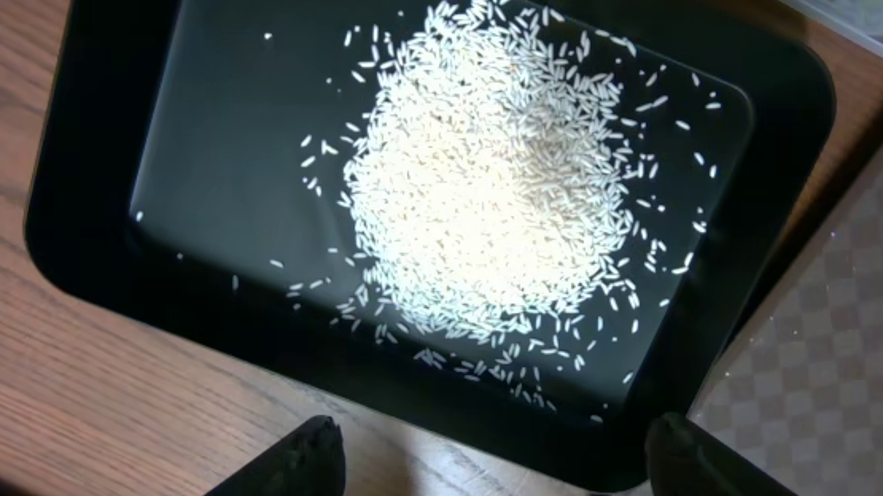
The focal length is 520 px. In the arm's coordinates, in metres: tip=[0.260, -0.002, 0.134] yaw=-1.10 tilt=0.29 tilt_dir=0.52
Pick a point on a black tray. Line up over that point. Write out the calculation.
Black tray: at (206, 172)
Spot straight below the gripper: (493, 284)
Offset right in the image: about -0.130 m
Offset up in the image: about 0.049 m
Image right, in the arm's axes = (cos(yaw), sin(yaw)) = (cos(-1.10), sin(-1.10)) = (0.454, -0.891)
Image up, in the arm's axes = (-sin(yaw), cos(yaw)) = (0.891, 0.454)
Move = offset right * image right + offset up * image up = -0.130 * (0.454, -0.891) + 0.049 * (0.891, 0.454) = (-0.015, 0.138) m
Target = tip + move = (0.260, -0.002) + (-0.015, 0.138) = (0.245, 0.136) m
Distance to move = sqrt((-0.015)^2 + 0.138^2) = 0.139 m
Lined up before moving (within 0.02 m)? 0.139 >= 0.02, so no
